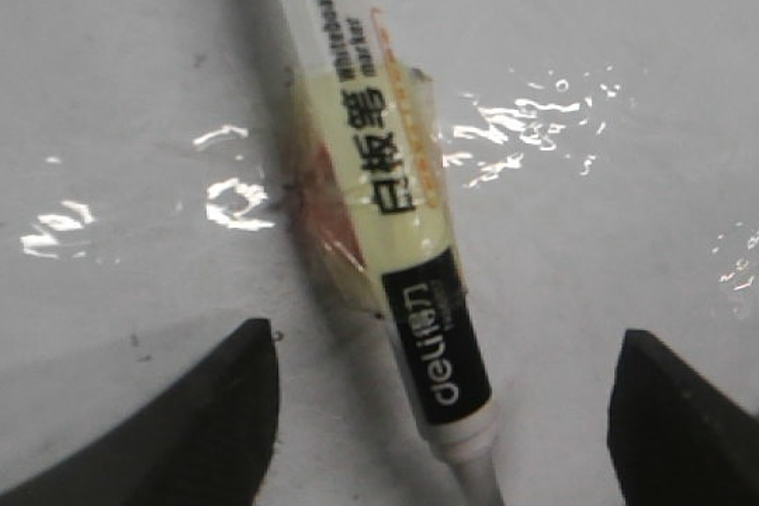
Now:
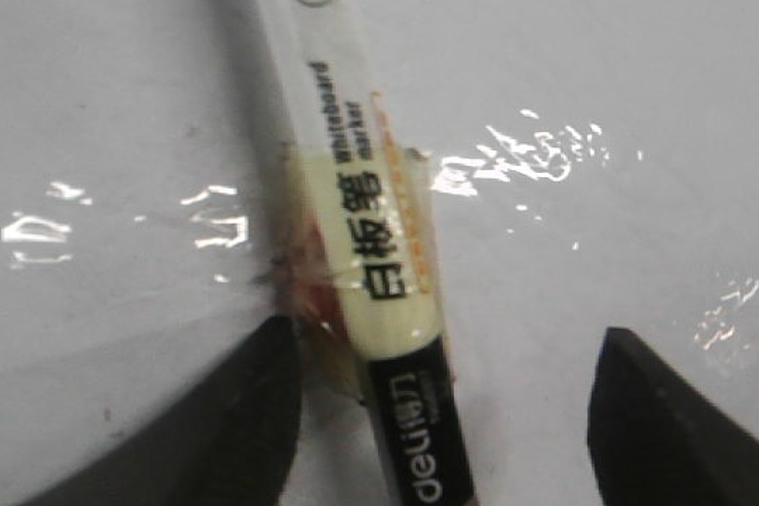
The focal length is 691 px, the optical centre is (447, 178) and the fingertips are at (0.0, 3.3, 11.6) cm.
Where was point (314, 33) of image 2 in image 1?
out of view
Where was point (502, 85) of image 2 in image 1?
[505, 14]
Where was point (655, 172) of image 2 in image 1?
[664, 97]
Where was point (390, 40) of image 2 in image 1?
out of view
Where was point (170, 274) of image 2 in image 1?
[185, 203]
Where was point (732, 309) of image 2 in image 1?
[745, 233]
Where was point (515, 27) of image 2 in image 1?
out of view
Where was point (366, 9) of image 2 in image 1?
out of view
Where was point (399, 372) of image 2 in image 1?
[412, 283]
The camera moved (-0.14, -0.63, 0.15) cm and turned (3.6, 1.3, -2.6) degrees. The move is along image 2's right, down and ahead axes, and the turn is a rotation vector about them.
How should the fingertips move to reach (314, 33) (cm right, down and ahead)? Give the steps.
Match in image 1: out of view, so can't triangulate
Depth ≈ 10.2 cm
Right of the camera = (x - centre x) * depth / focal length = (314 - 447) * 10.2 / 691 = -2.0 cm
Down from the camera = (y - centre y) * depth / focal length = (33 - 178) * 10.2 / 691 = -2.1 cm
From the fingertips = (right, down, depth) - fingertips = (-2.0, -2.1, 10.2) - (0.0, 3.3, 11.6) = (-2.0, -5.4, -1.4) cm
Would the fingertips close on that exact spot? no
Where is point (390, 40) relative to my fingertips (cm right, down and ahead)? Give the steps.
Match in image 1: out of view, so can't triangulate
Depth ≈ 13.3 cm
Right of the camera = (x - centre x) * depth / focal length = (390 - 447) * 13.3 / 691 = -1.1 cm
Down from the camera = (y - centre y) * depth / focal length = (40 - 178) * 13.3 / 691 = -2.7 cm
From the fingertips = (right, down, depth) - fingertips = (-1.1, -2.7, 13.3) - (0.0, 3.3, 11.6) = (-1.1, -6.0, 1.7) cm
Would the fingertips close on that exact spot? no
